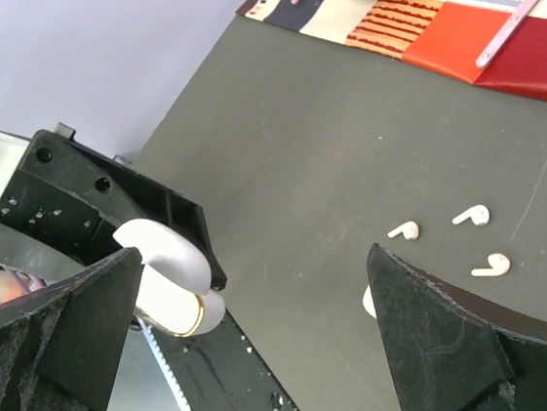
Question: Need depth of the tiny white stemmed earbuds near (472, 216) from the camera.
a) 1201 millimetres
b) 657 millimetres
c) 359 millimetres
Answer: c

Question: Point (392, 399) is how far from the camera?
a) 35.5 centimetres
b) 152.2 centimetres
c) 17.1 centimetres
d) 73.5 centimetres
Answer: a

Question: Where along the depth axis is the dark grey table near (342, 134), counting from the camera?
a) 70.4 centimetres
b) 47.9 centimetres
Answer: b

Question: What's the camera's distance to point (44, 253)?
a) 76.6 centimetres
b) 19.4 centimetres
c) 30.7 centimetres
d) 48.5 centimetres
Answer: b

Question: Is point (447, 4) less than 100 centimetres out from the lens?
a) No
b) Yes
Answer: b

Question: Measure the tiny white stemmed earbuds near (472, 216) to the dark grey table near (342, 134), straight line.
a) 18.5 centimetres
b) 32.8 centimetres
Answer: a

